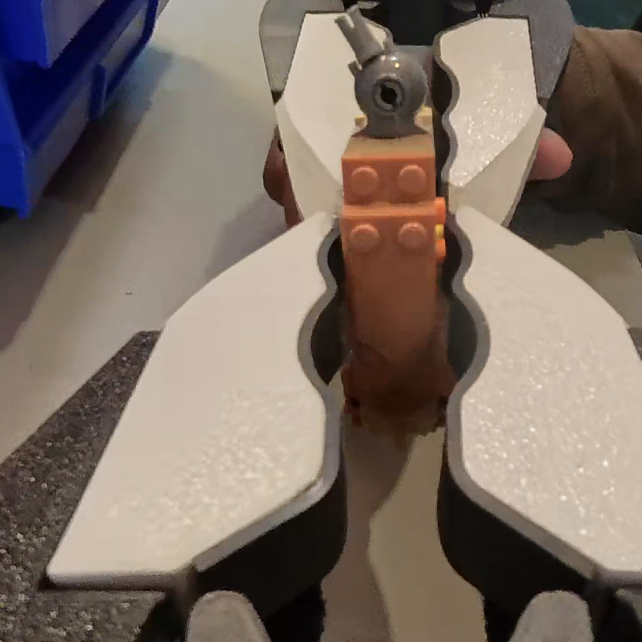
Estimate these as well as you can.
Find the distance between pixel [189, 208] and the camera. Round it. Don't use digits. eleven inches
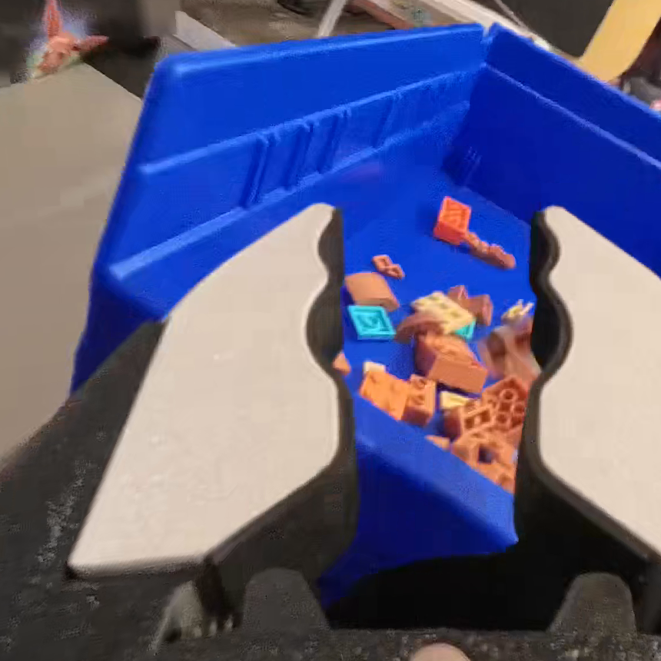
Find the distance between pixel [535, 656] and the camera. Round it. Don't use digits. two inches
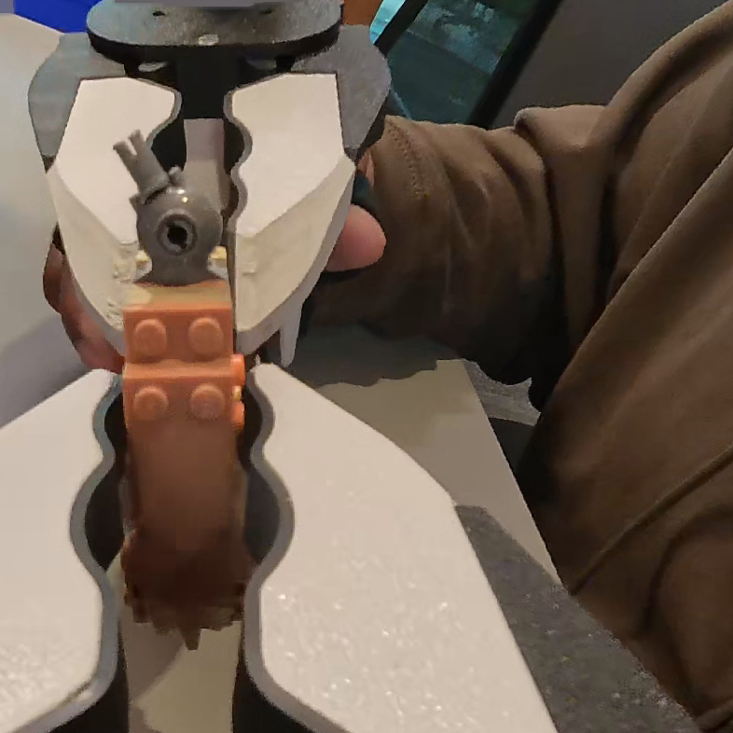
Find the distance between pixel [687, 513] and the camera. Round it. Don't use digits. twelve inches
